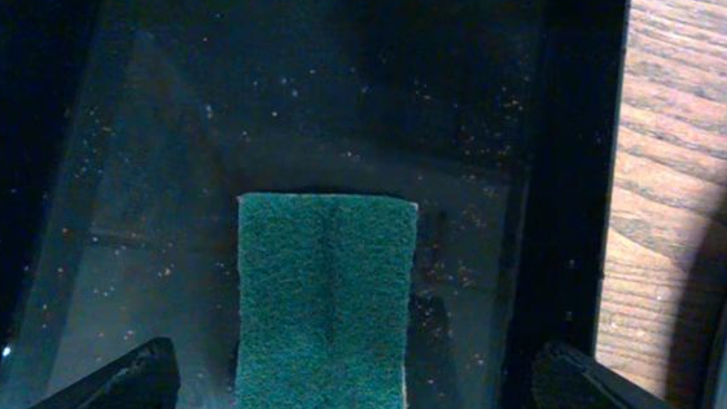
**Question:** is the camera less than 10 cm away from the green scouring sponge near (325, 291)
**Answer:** no

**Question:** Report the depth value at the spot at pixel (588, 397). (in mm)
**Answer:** 75 mm

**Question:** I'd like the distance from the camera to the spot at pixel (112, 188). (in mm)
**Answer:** 149 mm

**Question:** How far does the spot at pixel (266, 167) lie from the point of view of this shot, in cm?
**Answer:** 15.3 cm

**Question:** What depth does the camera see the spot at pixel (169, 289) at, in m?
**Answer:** 0.145 m

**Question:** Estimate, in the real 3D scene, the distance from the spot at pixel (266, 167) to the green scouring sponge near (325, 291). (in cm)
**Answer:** 5.1 cm

